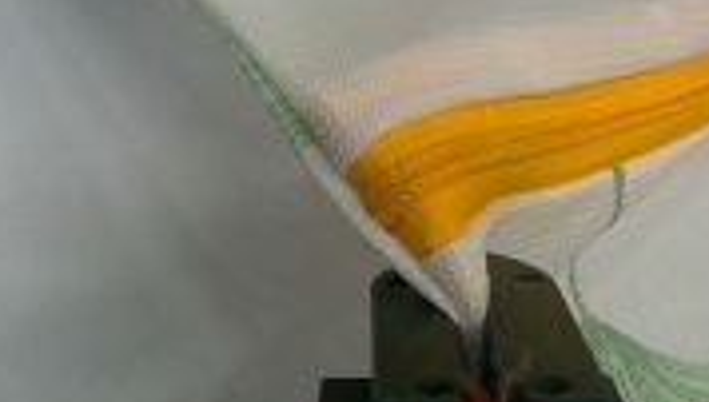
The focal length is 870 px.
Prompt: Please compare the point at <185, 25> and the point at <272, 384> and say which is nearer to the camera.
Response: the point at <272, 384>

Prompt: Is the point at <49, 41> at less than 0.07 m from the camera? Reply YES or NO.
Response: NO

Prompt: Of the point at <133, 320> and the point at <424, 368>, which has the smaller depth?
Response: the point at <424, 368>

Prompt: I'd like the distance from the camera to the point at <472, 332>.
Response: 0.092 m

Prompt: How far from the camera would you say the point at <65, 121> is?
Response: 0.137 m

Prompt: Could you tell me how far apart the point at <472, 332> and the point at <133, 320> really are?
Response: 0.054 m

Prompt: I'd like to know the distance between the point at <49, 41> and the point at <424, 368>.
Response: 0.093 m

